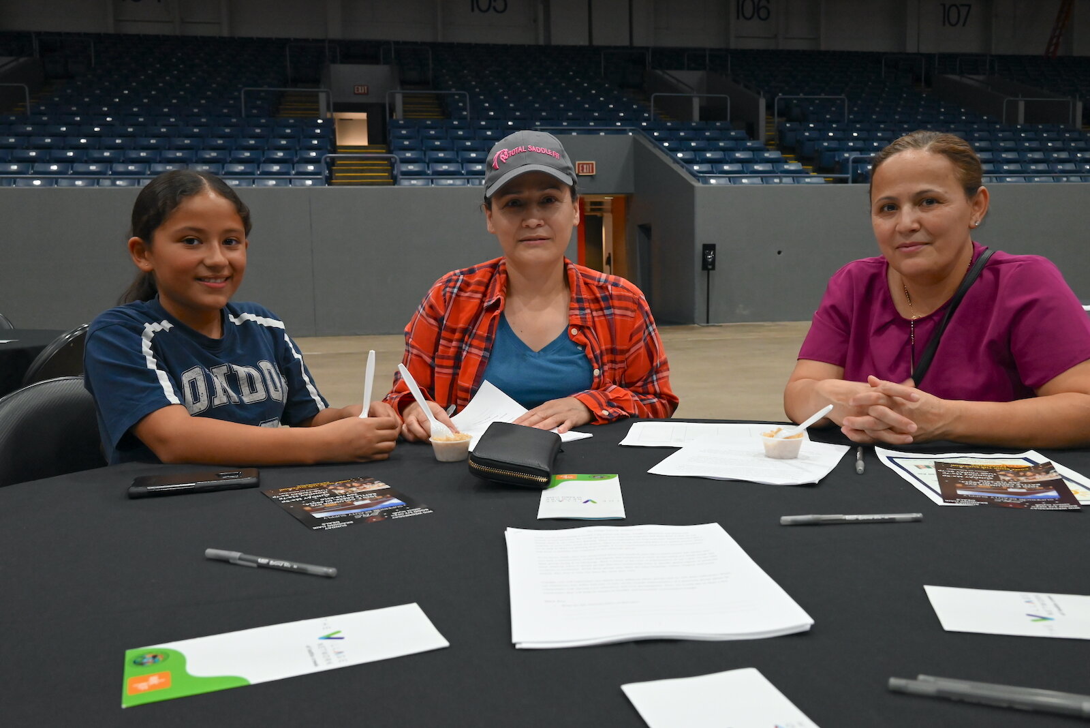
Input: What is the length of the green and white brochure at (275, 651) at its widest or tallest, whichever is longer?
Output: Approx. 23.2 cm
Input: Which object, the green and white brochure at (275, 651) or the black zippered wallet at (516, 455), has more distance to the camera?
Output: The black zippered wallet
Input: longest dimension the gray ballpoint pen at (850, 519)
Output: Approx. 13.6 cm
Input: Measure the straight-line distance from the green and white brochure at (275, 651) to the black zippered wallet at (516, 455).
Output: Approx. 40.8 cm
